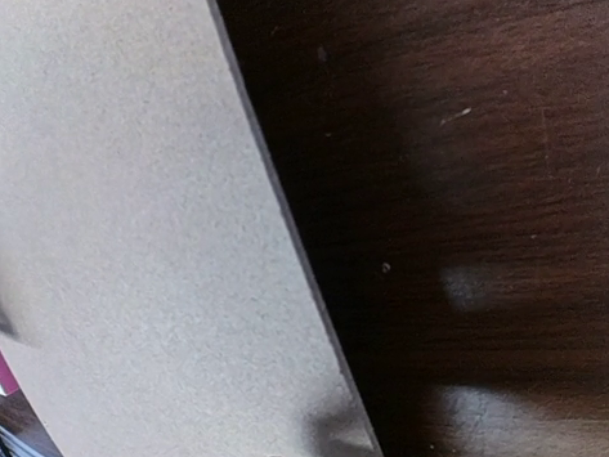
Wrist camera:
Tell me the distance between the camera and the spot at 466,36. Report lengths in cm. Digits only.
8.3
Tell me the distance between the camera and the spot at 354,296. Report lengths in cm. Digits only.
11.5
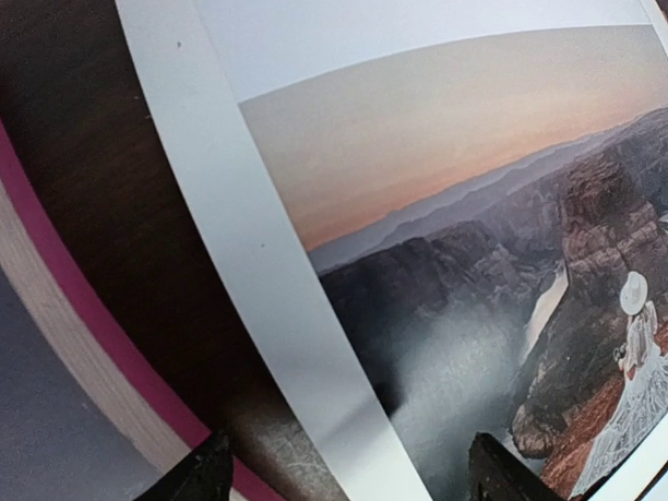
Tell me the distance between the camera and the spot at 556,153. Report lengths in cm. Digits only.
12.5
Tell me the distance between the camera and the spot at 486,30. Report lengths in cm. Digits only.
12.0
